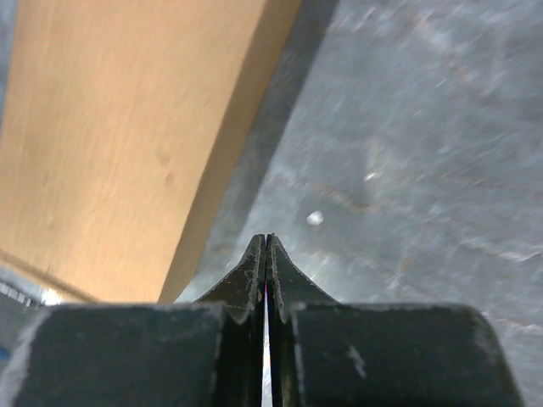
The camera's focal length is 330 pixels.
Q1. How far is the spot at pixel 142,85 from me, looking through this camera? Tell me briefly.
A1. About 123 millimeters from the camera.

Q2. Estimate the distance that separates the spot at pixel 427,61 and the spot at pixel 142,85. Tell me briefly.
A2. Roughly 124 millimeters in a straight line.

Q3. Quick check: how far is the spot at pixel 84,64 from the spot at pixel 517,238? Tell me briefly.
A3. Looks like 210 millimeters.

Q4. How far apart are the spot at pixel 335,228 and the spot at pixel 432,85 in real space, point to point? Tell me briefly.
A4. roughly 83 millimeters

